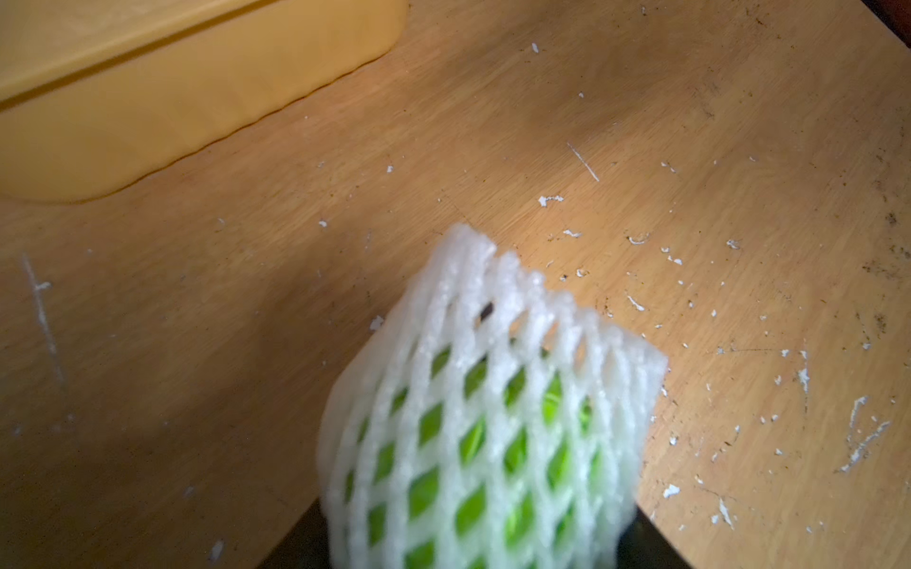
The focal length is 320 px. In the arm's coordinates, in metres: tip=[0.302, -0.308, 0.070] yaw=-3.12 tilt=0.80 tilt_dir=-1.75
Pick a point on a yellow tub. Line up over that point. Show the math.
Yellow tub: at (131, 81)
Spot straight below the gripper: (441, 441)
Error right in the picture ~ -0.116 m
Error up in the picture ~ 0.115 m
Picture right, in the arm's axes = (cos(yaw), sin(yaw)) = (cos(-3.12), sin(-3.12)) = (-1.000, -0.022)
Picture up, in the arm's axes = (-sin(yaw), cos(yaw)) = (0.022, -1.000)
Move = error right * picture right + error up * picture up = -0.116 * (-1.000, -0.022) + 0.115 * (0.022, -1.000) = (0.119, -0.112) m
New position = tip + move = (0.302, -0.308) + (0.119, -0.112) = (0.421, -0.420) m
Distance to move = sqrt(0.119**2 + (-0.112)**2) = 0.163 m
Lined up before moving (within 0.02 m)? 0.163 >= 0.02, so no
